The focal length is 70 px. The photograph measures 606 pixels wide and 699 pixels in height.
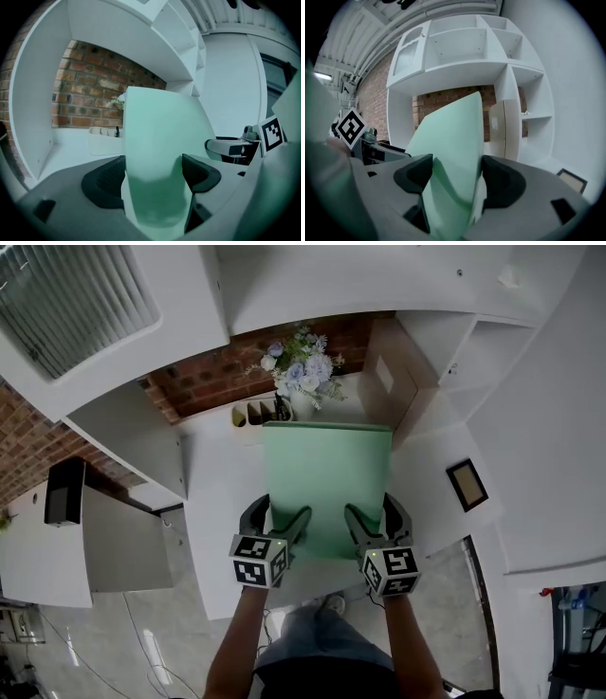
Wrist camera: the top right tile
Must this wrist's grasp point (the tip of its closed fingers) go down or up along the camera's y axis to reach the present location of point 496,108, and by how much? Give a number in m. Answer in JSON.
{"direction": "up", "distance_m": 0.109}

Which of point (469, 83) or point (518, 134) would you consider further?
point (469, 83)

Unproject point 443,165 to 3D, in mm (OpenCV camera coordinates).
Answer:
(-18, 59, 83)

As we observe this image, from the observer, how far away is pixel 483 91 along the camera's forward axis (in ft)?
1.777

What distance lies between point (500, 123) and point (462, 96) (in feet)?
1.300

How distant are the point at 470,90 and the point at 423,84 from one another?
1.203ft

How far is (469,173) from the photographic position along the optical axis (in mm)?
63

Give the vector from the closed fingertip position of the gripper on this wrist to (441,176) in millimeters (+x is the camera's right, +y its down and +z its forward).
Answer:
(-12, 18, -31)

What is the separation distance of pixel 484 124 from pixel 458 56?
2.078 ft

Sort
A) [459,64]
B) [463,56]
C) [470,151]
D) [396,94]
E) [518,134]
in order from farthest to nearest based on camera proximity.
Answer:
[463,56], [396,94], [459,64], [518,134], [470,151]

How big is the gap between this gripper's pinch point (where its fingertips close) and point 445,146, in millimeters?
20

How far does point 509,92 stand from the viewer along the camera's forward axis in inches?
11.18

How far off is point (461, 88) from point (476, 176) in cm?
60.6

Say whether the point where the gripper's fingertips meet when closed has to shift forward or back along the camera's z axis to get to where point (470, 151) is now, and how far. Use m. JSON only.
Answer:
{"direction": "back", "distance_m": 0.029}

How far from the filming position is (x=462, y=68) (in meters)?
0.294

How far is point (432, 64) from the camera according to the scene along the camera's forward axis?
373 mm

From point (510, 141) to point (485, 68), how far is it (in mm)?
348

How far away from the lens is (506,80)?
28.0 cm

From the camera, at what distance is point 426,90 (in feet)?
1.606

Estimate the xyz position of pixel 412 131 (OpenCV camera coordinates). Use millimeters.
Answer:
(-388, 91, 557)

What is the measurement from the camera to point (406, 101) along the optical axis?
1.629 ft

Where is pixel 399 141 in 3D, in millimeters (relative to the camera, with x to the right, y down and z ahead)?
(-402, 150, 409)

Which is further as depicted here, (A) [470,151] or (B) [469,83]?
(B) [469,83]

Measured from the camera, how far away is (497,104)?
27.7 cm

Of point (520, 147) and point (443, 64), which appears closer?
point (520, 147)

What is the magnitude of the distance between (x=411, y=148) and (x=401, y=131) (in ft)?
1.396

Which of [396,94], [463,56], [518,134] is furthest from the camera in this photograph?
[463,56]
